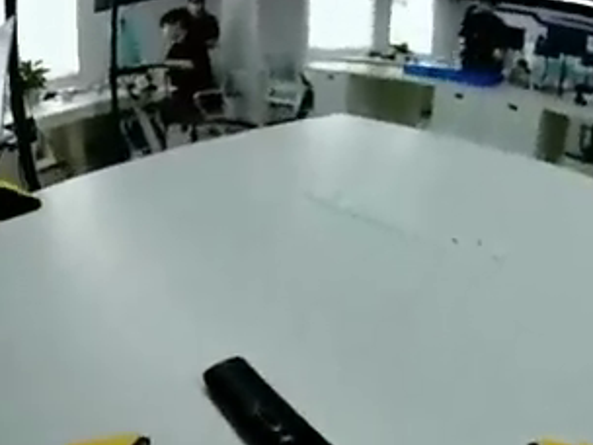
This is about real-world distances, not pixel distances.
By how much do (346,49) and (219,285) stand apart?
14.043 ft

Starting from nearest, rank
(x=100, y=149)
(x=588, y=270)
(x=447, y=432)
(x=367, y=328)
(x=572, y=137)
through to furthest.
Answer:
(x=447, y=432), (x=367, y=328), (x=588, y=270), (x=100, y=149), (x=572, y=137)

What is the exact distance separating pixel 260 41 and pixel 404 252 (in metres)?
3.22

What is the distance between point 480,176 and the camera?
29.48 inches

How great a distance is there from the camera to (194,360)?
1.053ft

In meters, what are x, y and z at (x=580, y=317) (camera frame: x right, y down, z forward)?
(0.297, 0.097, 0.350)

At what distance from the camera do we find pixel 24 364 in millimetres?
298

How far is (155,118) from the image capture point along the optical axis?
2153 mm

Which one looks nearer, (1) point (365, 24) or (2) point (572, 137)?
(2) point (572, 137)

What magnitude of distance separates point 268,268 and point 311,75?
2.80 meters

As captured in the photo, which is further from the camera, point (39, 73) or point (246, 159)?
point (39, 73)

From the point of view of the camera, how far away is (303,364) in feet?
1.04

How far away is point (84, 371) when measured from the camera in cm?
30.0

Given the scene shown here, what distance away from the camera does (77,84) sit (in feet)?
10.76

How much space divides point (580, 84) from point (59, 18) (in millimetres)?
5140

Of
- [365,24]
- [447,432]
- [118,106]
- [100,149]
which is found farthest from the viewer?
[365,24]

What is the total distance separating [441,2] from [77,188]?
16.322 ft

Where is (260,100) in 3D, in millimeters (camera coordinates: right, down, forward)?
(-306, -1004, 3292)

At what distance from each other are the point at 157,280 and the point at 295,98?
280.6 centimetres

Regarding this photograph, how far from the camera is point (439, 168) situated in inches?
30.88

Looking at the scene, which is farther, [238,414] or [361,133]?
[361,133]

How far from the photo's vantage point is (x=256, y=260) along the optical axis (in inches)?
18.32

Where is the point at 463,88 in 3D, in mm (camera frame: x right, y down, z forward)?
(998, -828, 2272)
